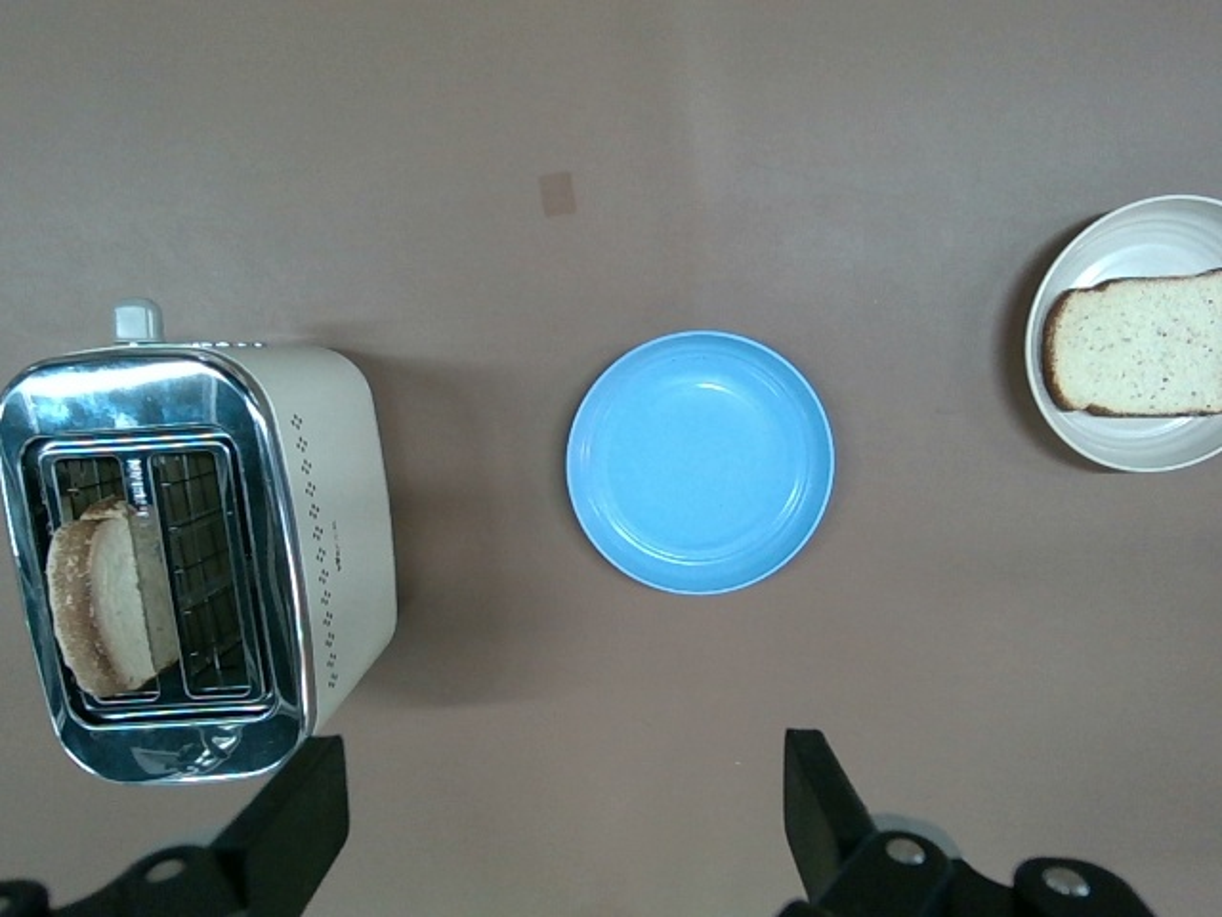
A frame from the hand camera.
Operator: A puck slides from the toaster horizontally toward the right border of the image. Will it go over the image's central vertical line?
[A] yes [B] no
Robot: [A]
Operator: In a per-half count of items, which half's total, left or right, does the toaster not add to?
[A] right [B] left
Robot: [A]
